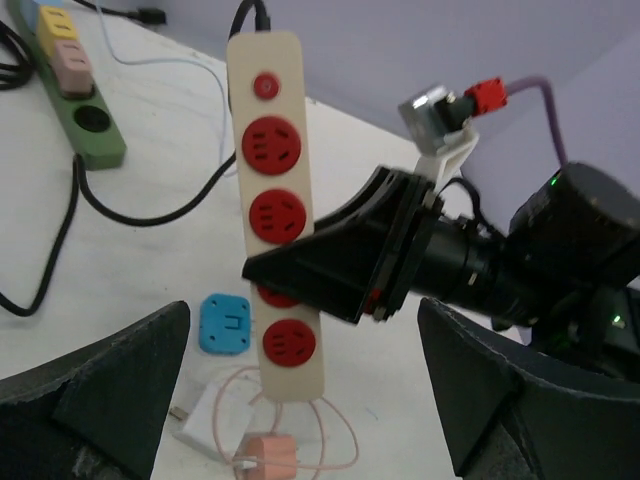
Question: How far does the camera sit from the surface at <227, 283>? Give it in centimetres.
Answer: about 46.8 cm

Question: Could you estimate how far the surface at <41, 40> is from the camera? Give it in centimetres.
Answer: about 42.3 cm

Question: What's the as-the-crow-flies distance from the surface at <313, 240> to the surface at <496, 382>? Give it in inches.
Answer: about 6.6 in

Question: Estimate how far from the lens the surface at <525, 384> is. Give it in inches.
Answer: about 3.0 in

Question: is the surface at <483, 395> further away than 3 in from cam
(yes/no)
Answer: yes

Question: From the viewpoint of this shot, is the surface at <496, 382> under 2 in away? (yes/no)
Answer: no

